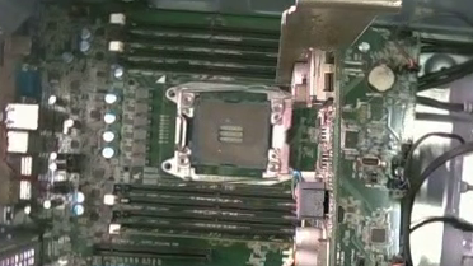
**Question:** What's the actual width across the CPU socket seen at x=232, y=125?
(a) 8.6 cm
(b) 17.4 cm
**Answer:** (a) 8.6 cm

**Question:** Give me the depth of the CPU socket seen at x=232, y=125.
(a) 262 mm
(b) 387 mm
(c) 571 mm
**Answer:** (b) 387 mm

